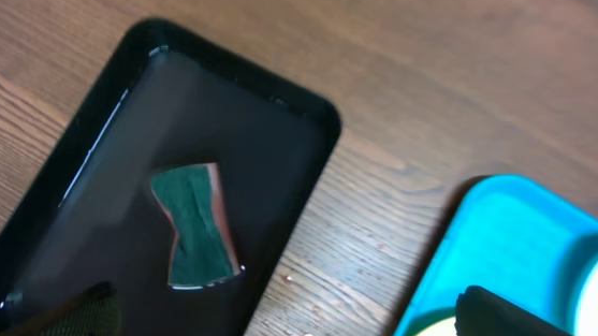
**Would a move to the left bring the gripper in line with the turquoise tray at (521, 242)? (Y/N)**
N

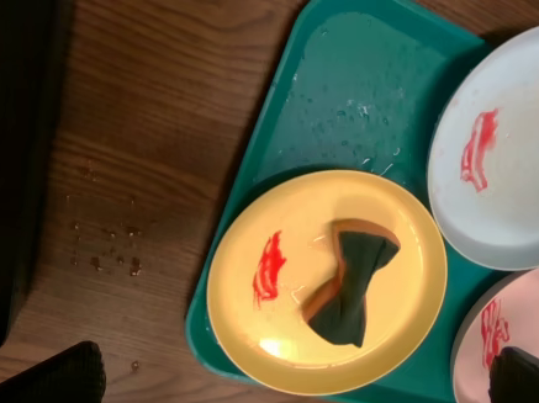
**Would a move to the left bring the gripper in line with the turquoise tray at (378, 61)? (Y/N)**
N

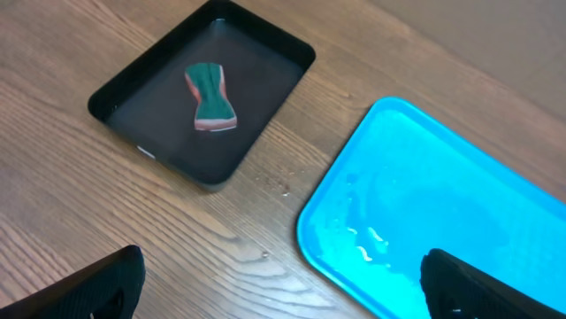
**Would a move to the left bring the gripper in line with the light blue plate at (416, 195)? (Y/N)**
N

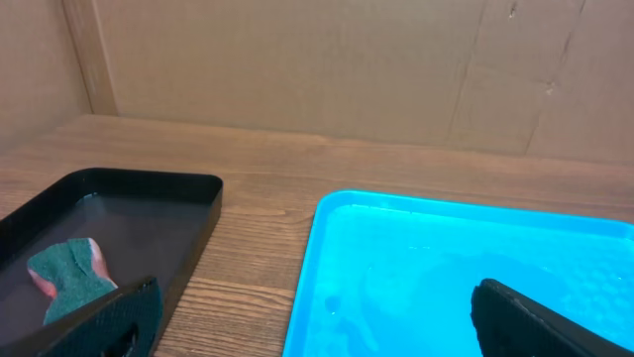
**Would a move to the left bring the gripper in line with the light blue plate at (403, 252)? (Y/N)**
N

